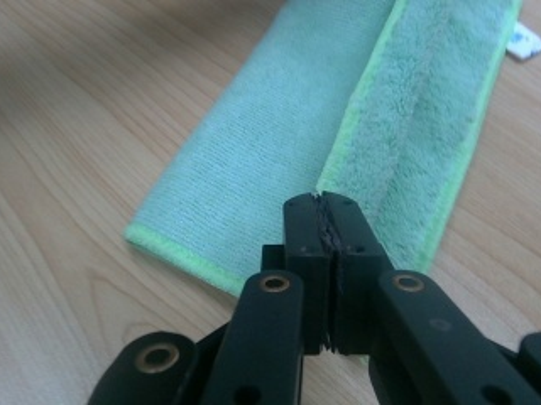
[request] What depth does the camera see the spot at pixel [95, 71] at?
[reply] approx. 221 mm
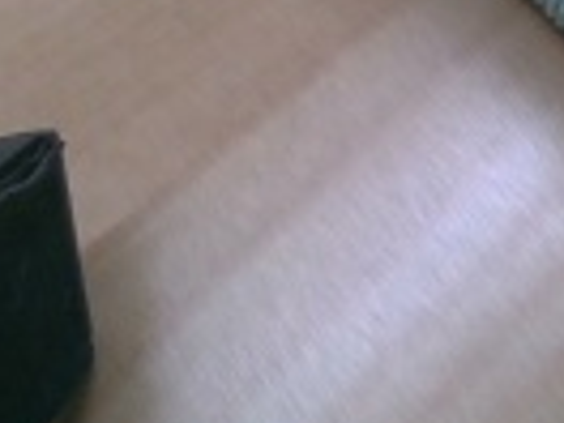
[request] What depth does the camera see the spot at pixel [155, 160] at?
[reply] approx. 109 mm
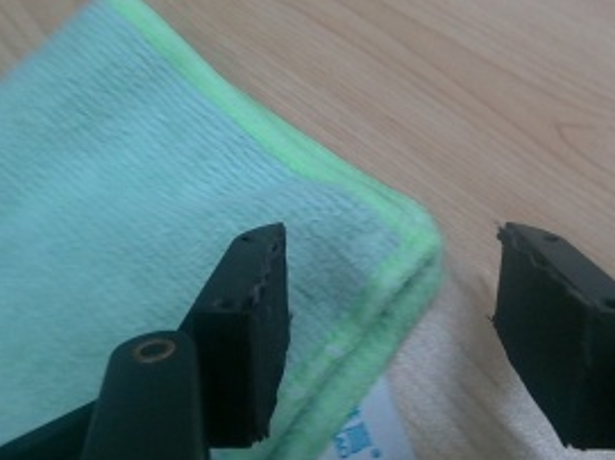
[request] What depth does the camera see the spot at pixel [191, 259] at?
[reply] approx. 103 mm
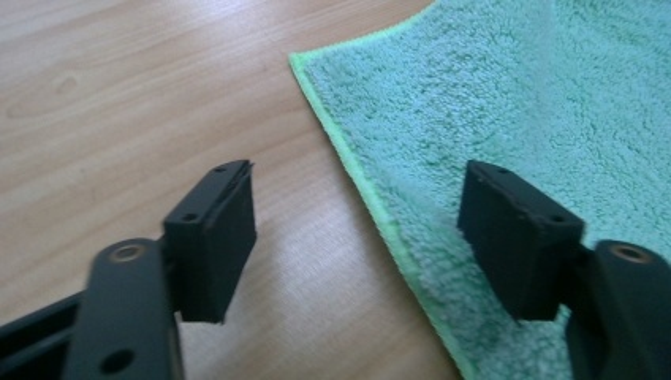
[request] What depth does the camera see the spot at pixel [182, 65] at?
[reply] approx. 153 mm
